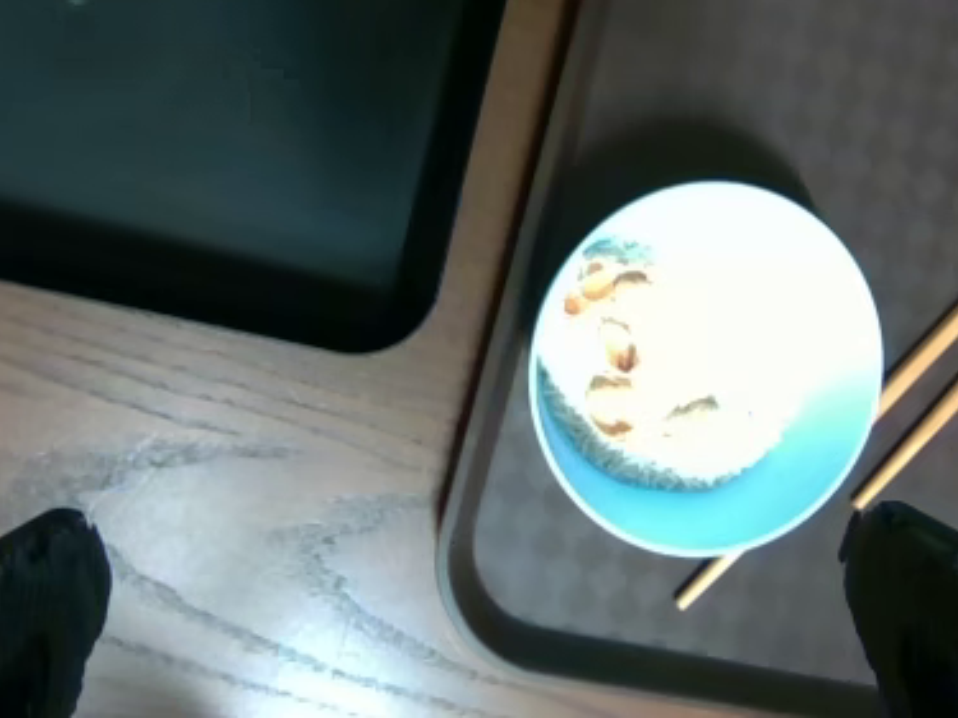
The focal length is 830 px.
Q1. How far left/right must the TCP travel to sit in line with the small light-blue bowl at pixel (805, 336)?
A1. Compared with the fingertips, the small light-blue bowl at pixel (805, 336) sits off to the side by 120 mm right.

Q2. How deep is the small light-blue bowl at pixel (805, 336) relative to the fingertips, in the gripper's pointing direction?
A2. The gripper's remaining advance to be level with the small light-blue bowl at pixel (805, 336) is 181 mm.

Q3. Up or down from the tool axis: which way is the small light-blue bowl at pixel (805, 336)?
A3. To aim directly at the small light-blue bowl at pixel (805, 336), the end effector must shift, in its own frame, down.

